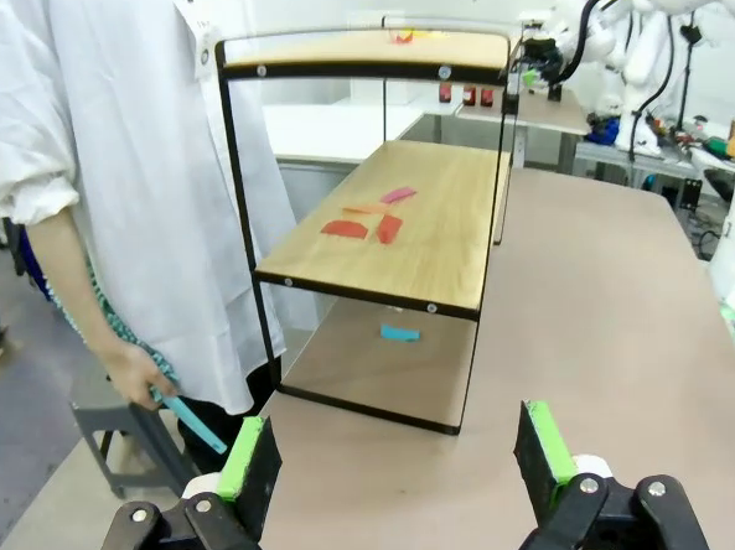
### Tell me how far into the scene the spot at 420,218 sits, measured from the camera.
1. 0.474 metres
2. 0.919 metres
1

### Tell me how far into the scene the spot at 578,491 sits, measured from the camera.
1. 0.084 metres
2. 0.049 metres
1

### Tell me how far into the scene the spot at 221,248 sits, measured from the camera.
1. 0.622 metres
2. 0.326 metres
1

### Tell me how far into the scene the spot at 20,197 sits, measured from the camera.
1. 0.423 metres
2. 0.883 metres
1

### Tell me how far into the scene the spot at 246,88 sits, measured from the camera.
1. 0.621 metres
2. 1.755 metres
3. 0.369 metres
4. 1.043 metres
1

